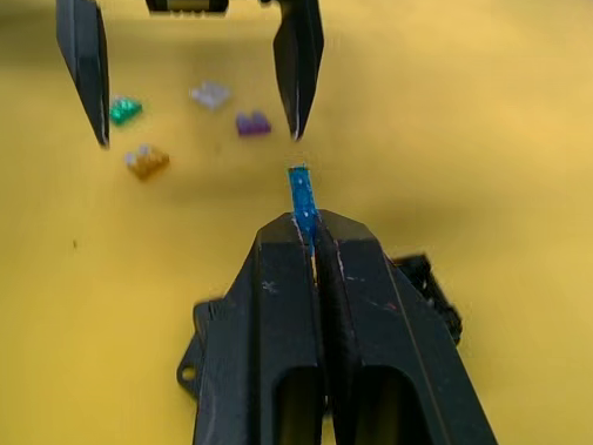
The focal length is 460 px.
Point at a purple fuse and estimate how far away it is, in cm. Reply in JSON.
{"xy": [254, 125], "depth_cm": 25.6}
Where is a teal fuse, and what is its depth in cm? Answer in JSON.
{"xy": [126, 107], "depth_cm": 25.2}
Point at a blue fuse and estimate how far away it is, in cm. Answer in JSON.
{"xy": [305, 211], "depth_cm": 9.5}
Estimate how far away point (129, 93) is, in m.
0.27
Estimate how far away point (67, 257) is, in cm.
19.6
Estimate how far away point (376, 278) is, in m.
0.07
